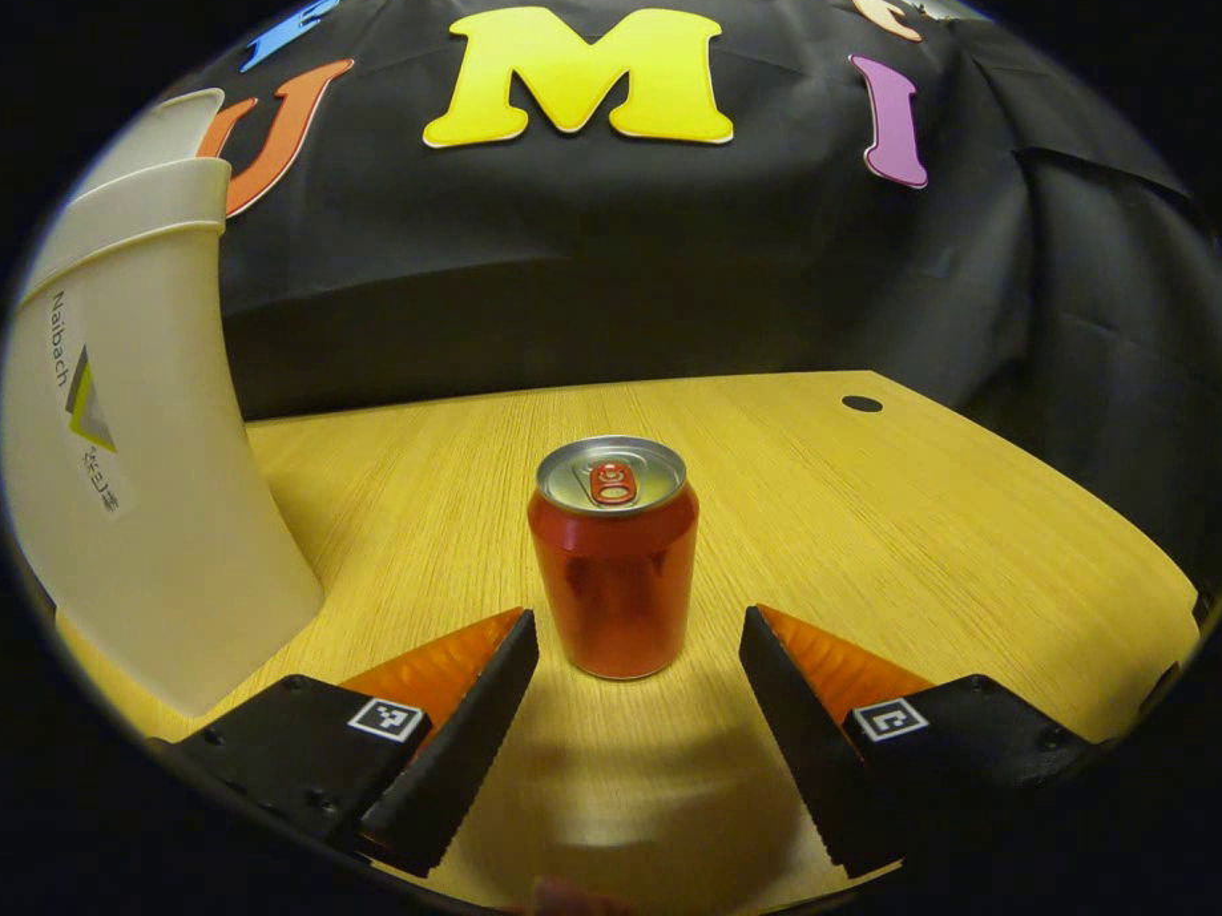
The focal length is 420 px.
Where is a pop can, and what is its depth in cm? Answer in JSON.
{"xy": [612, 559], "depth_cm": 12.5}
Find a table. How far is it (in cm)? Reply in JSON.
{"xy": [931, 531], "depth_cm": 24.5}
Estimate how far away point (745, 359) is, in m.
0.525
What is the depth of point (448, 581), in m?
0.214
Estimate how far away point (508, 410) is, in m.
0.439
